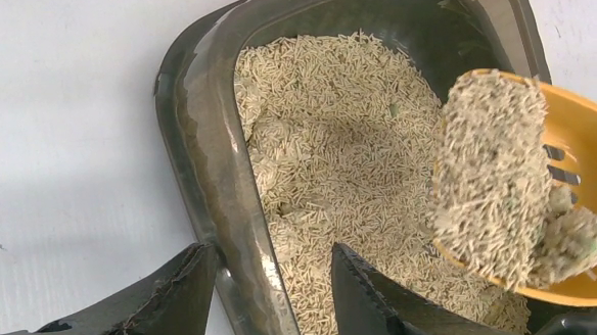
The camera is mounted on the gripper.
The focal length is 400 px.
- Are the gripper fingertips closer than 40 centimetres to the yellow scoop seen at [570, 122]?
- Yes.
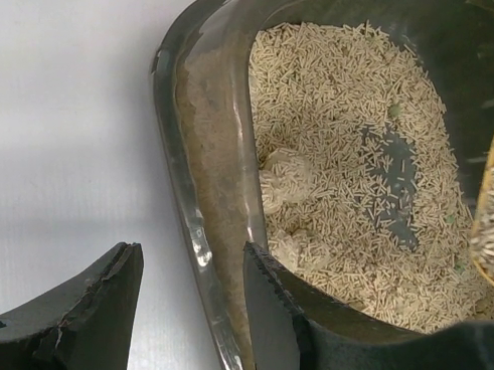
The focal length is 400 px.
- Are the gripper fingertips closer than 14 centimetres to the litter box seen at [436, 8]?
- No.
